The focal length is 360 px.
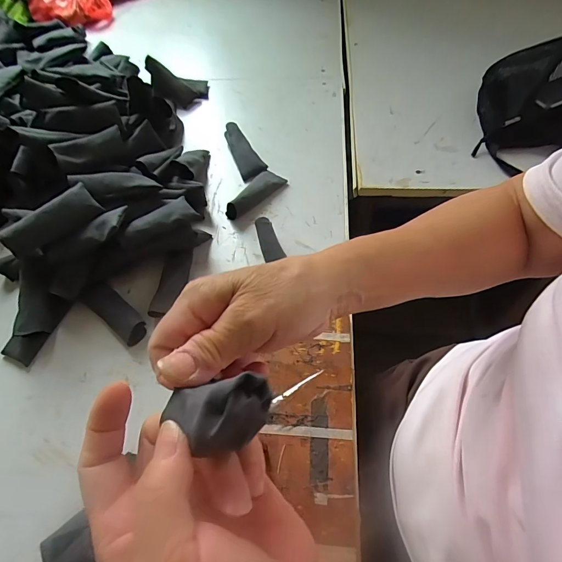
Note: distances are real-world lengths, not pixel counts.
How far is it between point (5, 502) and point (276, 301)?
39.2cm

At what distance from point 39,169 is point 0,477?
0.360 meters

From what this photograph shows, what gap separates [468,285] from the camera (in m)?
0.294

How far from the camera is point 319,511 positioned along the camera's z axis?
13.22 inches

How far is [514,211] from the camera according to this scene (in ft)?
0.884

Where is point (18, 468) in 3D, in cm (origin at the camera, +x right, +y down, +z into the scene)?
(-27.5, 19.7, 38.1)

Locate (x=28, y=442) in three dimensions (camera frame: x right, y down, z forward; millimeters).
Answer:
(-274, 175, 394)

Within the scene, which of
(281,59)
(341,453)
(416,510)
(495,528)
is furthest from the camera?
(281,59)

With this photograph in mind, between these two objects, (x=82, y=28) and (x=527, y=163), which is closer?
(x=527, y=163)

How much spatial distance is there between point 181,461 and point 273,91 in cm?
69.2

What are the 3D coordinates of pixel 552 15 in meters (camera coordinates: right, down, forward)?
(0.789, -0.773, 1.058)

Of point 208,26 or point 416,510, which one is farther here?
point 208,26

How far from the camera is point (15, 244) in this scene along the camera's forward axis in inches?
15.52

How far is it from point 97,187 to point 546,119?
0.651 meters

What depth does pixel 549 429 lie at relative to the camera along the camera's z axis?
0.648 feet

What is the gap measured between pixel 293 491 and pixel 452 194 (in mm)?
456

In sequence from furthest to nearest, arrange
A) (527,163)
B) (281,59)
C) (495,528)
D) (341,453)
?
(281,59), (527,163), (341,453), (495,528)

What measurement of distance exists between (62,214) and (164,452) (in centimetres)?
37.1

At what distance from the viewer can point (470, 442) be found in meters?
0.283

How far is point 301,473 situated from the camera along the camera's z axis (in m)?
0.354

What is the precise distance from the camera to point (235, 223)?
535 millimetres

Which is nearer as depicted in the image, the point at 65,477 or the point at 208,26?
the point at 65,477

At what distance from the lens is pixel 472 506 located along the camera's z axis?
258 millimetres
